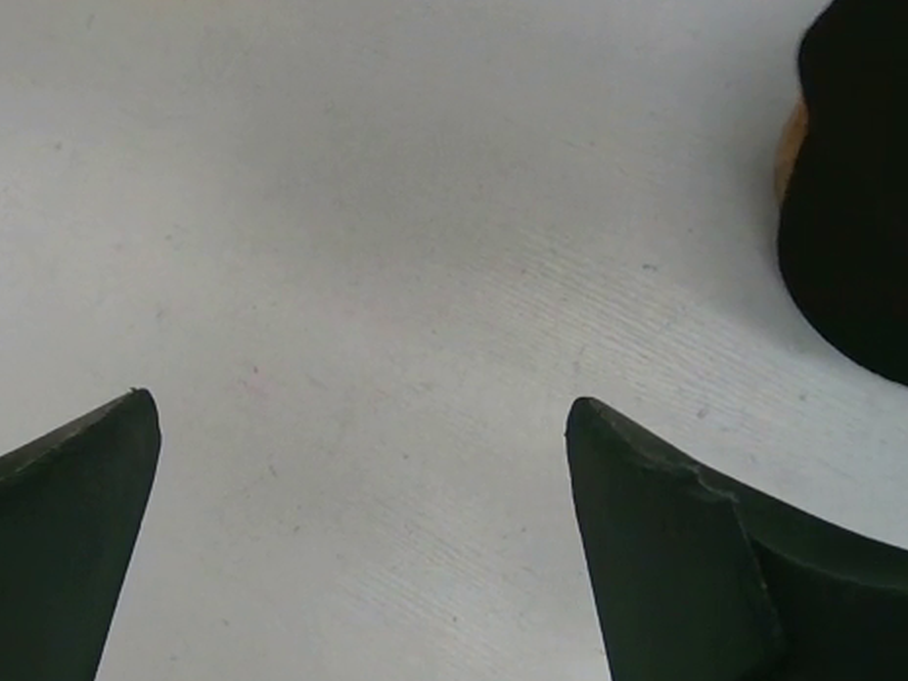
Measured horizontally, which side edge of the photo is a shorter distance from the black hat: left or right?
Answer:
Right
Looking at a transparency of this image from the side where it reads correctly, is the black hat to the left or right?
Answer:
Right
